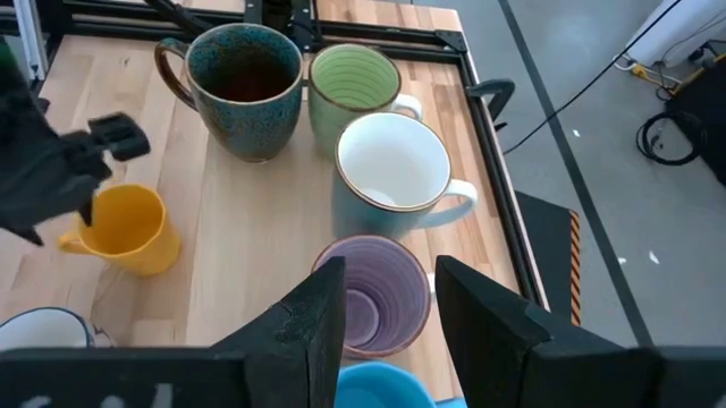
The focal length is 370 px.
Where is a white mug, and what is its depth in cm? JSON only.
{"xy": [391, 179], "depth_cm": 28.1}
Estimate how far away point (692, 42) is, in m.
2.644
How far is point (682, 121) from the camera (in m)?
2.111
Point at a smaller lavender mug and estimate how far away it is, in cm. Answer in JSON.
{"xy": [387, 281], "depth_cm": 28.6}
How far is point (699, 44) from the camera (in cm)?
268.9
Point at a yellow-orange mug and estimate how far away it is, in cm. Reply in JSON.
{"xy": [129, 237], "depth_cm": 46.7}
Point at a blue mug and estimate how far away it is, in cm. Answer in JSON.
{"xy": [377, 385], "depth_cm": 24.6}
